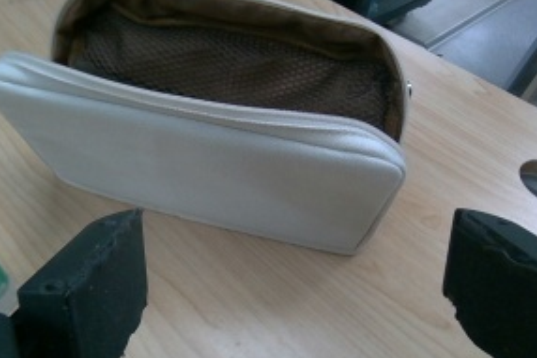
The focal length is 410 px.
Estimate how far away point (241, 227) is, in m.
0.246
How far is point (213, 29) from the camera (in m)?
0.229
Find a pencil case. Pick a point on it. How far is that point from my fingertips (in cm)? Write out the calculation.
Where the fingertips would meet: pixel (293, 239), depth ≈ 11.2 cm
Pencil case: pixel (211, 105), depth ≈ 16.3 cm
Forward = object depth - fingertip depth = 16.3 - 11.2 = 5.1 cm
Right of the fingertips ≈ -2.9 cm
Down from the fingertips ≈ -5.0 cm
Total distance = √(forward² + right² + down²) = √(5.1² + (-2.9)² + (-5.0)²) = 7.7 cm
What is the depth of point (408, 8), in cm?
172.9
